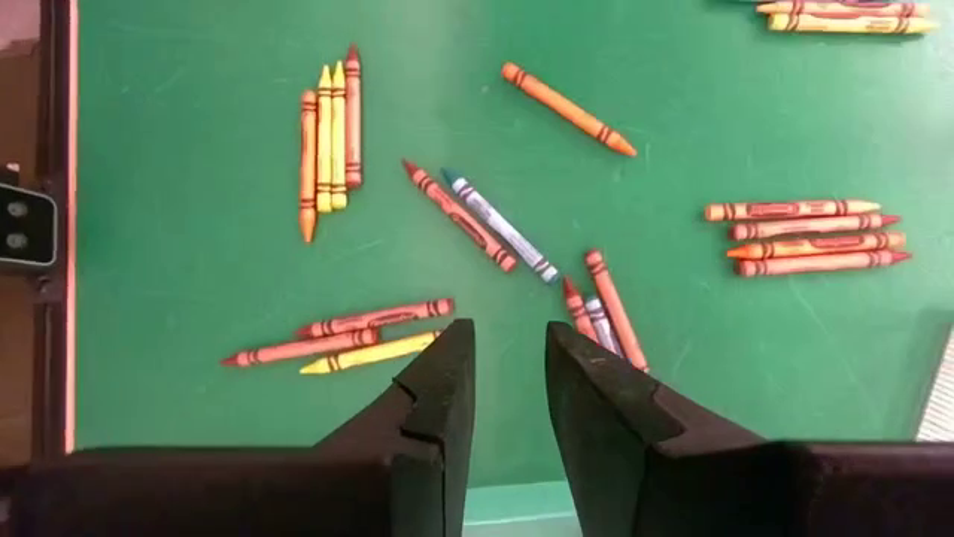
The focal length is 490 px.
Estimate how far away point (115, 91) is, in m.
0.310
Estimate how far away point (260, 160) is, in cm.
29.6
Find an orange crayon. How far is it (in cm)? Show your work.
Position in the image: (517, 76)
Endpoints: (503, 67), (636, 154)
Span in the image = sqrt((636 - 503)**2 + (154 - 67)**2) = 159 px
Real span ~ 9.4 cm
Distance = focal length * real span / span in the image = 490 * 9.4 / 159 = 29.0 cm
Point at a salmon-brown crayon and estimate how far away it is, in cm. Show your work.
Position in the image: (458, 215)
Endpoints: (403, 160), (513, 267)
Span in the image = sqrt((513 - 403)**2 + (267 - 160)**2) = 153 px
Real span ~ 9.2 cm
Distance = focal length * real span / span in the image = 490 * 9.2 / 153 = 29.5 cm
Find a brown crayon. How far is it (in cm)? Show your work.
Position in the image: (359, 337)
Endpoints: (221, 363), (378, 335)
Span in the image = sqrt((378 - 221)**2 + (363 - 335)**2) = 159 px
Real span ~ 9.2 cm
Distance = focal length * real span / span in the image = 490 * 9.2 / 159 = 28.4 cm
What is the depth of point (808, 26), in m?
0.280
